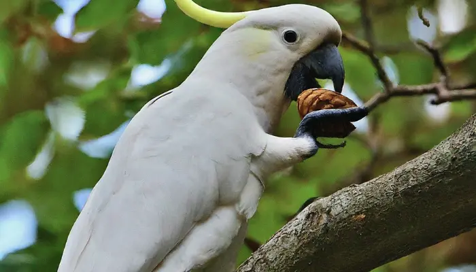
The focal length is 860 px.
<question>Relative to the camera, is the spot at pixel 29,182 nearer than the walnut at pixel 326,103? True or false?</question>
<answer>false</answer>
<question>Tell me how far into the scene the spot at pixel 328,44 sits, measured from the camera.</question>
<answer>Close to 0.624 meters.</answer>
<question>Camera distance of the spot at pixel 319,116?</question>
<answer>That's 0.569 meters.</answer>
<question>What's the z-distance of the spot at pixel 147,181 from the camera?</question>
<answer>Its depth is about 0.566 meters.</answer>
